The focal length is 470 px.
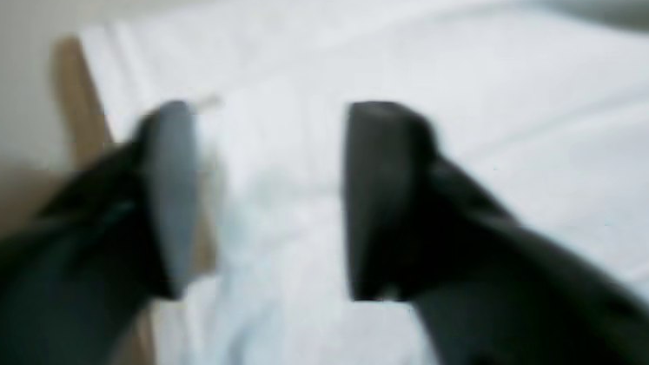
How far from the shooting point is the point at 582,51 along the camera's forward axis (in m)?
0.219

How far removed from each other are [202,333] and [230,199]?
0.051m

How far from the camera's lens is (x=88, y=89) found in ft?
0.567

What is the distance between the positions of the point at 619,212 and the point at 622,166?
0.070 ft

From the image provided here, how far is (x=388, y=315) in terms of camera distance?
19.9 centimetres

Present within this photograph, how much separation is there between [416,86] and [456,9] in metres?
0.039

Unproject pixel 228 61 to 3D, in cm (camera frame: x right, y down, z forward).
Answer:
(-3.9, -4.9, 18.4)

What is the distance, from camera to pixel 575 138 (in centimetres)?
22.4

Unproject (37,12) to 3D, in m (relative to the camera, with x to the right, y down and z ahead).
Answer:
(-0.110, -0.065, 0.168)

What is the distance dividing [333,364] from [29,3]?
184 millimetres

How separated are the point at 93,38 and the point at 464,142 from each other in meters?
0.158

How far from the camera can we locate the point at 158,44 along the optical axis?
17.8cm

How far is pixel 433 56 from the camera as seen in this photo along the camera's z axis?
0.204 metres

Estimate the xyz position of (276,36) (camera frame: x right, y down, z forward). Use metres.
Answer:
(-0.020, -0.060, 0.189)

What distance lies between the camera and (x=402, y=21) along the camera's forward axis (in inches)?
7.90

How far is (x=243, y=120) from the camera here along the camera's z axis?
0.183 meters

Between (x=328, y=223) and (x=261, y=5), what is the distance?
9.3cm

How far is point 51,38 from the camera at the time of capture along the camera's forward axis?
16.9cm
